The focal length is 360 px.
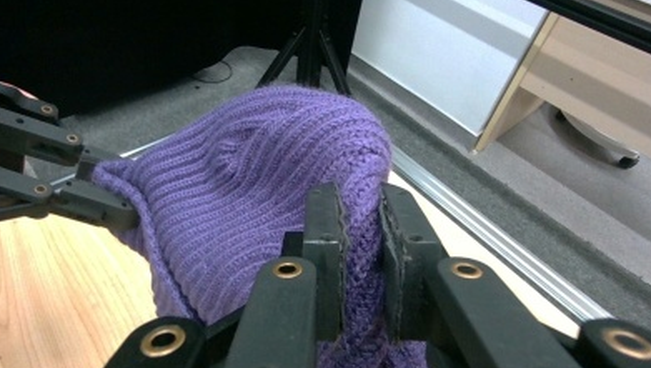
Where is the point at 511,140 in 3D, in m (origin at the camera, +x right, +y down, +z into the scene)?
(0.798, -0.185, 1.546)

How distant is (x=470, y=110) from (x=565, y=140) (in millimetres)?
526

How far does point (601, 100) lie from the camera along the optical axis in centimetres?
109.2

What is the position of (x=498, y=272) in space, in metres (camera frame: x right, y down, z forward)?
(0.212, 0.108, 0.439)

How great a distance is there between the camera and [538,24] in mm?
1099

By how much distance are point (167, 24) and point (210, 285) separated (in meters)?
1.510

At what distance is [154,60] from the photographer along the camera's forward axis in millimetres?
1435

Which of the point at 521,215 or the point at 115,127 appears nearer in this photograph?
the point at 521,215

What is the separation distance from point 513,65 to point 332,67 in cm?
64.8

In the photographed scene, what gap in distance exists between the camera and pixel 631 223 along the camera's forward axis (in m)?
1.297

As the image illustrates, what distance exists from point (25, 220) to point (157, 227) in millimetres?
365

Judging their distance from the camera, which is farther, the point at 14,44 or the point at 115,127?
the point at 115,127

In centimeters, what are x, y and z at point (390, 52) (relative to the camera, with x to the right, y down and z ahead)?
(28.2, -57.0, 157.5)

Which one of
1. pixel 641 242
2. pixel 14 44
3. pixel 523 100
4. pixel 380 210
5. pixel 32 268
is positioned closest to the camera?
pixel 380 210

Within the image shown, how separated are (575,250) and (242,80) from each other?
150.1 cm

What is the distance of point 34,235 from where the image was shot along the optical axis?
40.9cm

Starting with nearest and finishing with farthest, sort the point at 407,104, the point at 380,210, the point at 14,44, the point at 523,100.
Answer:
the point at 380,210
the point at 14,44
the point at 523,100
the point at 407,104

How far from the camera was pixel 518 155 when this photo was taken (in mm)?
1484

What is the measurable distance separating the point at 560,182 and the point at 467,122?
1.401 ft

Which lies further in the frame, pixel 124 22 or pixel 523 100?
pixel 523 100

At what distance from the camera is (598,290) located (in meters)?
1.118

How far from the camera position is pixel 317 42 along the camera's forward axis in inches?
56.36

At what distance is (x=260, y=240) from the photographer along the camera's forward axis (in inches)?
5.21
